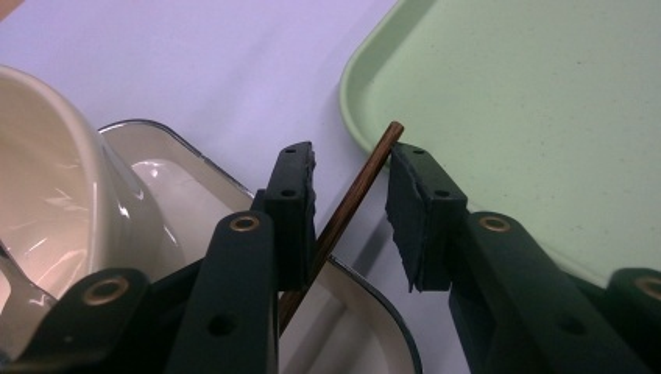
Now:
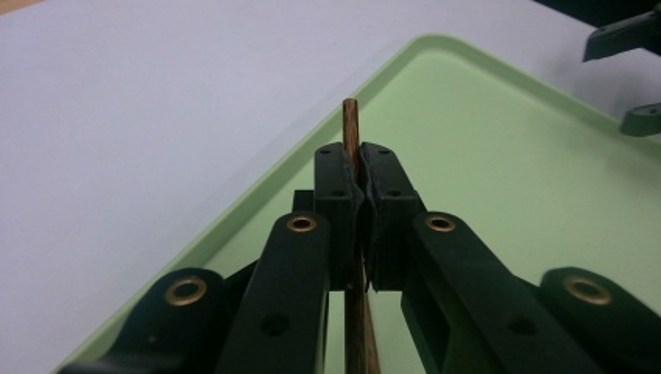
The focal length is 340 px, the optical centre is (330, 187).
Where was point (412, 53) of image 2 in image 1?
out of view
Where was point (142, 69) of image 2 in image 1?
out of view
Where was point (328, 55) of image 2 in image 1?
out of view
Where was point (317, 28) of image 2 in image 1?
out of view
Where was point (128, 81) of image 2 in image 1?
out of view
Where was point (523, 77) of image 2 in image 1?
out of view
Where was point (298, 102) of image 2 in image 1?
out of view
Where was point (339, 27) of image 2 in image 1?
out of view
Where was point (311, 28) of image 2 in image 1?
out of view
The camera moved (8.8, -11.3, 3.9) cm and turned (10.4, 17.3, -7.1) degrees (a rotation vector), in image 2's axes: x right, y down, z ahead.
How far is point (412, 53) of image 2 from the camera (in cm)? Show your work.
Same point in image 1: out of view, so can't triangulate
Depth by eye ≈ 25.8 cm
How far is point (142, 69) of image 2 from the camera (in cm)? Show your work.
Same point in image 1: out of view, so can't triangulate
Depth by eye ≈ 21.7 cm
